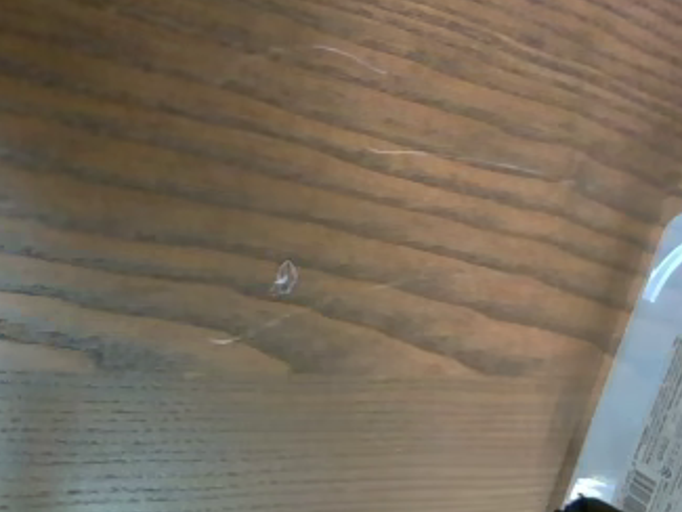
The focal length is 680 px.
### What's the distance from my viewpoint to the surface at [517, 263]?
24.9 cm

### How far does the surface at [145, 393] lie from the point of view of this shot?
18.4 cm

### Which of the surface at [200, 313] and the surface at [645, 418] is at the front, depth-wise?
The surface at [200, 313]

